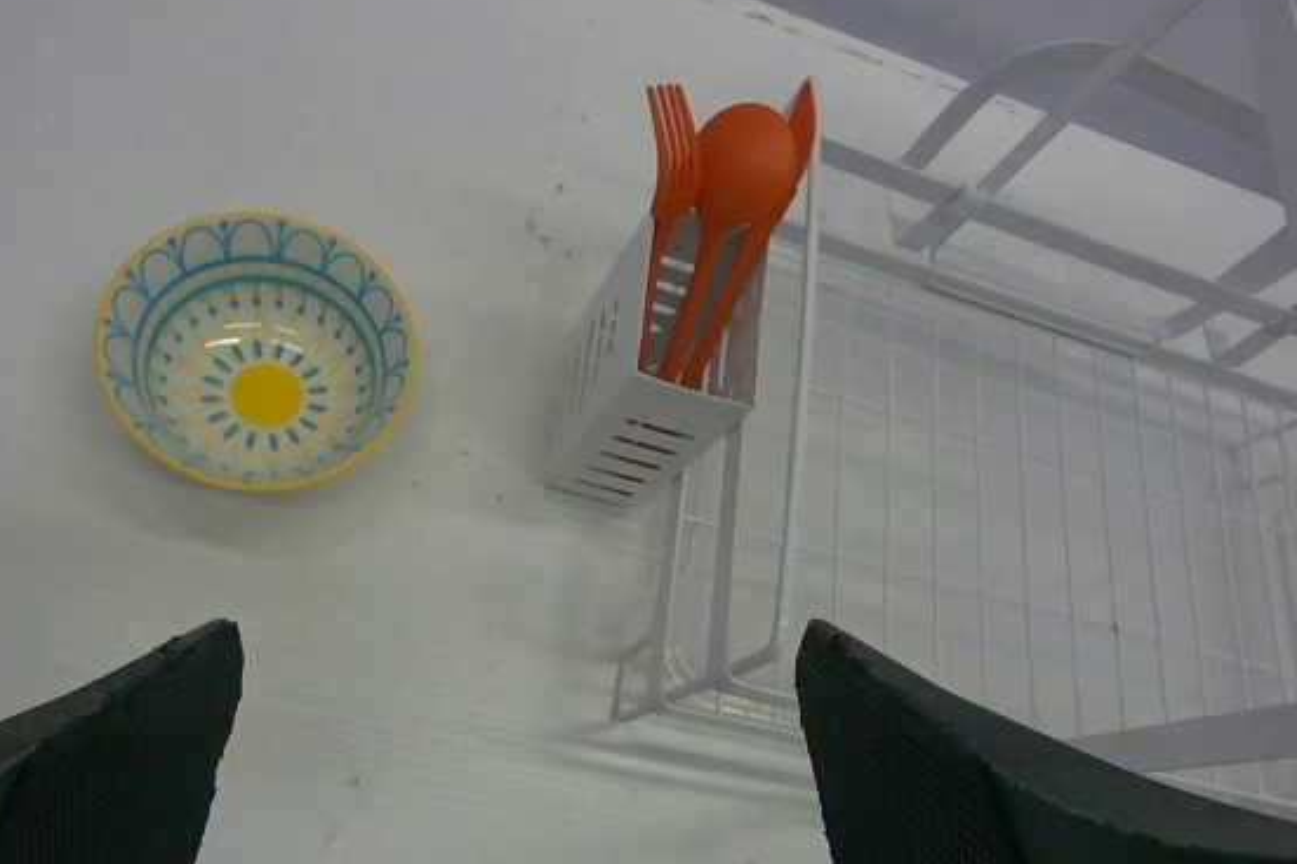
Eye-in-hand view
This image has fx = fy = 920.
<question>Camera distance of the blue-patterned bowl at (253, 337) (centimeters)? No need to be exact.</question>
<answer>40 cm</answer>
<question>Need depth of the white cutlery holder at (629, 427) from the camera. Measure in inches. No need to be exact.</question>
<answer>14 in</answer>
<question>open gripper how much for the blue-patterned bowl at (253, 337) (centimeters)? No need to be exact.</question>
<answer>12 cm</answer>
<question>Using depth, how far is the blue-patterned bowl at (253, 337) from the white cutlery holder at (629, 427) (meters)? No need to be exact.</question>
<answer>0.17 m</answer>
